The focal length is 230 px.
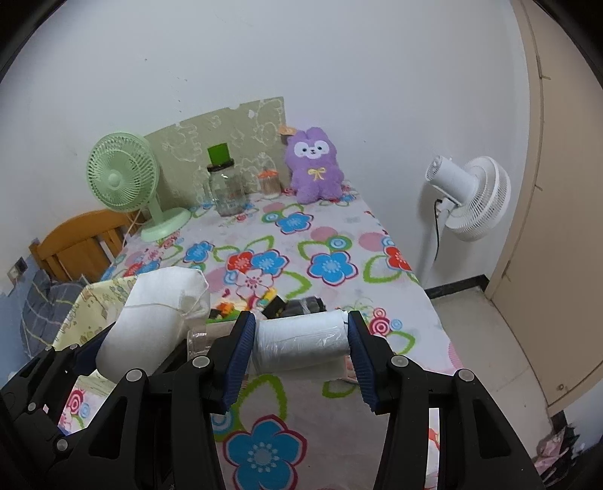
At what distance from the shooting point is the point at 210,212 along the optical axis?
63.3 cm

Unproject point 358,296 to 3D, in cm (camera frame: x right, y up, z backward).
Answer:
(8.3, -5.3, -31.7)

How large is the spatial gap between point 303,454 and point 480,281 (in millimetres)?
1431

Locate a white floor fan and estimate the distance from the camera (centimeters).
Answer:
[467,199], 53.8 centimeters

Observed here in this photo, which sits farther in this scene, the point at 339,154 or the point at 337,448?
the point at 339,154

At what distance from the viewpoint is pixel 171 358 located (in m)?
0.103

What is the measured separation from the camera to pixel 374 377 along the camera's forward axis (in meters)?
0.069

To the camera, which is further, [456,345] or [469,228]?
[456,345]

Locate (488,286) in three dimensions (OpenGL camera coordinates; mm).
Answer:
(1098, -162, -1010)

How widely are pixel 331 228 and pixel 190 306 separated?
37.8cm

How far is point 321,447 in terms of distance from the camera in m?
0.166

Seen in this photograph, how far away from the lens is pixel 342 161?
66.2 cm

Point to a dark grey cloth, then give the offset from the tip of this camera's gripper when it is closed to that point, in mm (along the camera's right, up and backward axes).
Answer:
[302, 305], offset (2, -20, -141)

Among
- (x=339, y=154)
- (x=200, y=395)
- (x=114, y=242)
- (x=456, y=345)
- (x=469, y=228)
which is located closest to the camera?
(x=200, y=395)

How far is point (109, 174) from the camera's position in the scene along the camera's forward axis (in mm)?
379

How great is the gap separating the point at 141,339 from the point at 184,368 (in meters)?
0.061

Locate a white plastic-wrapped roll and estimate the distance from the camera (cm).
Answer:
[300,345], 10.3 cm

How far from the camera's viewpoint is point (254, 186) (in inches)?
27.10

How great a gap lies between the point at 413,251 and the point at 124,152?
1.040 metres

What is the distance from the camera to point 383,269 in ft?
1.156
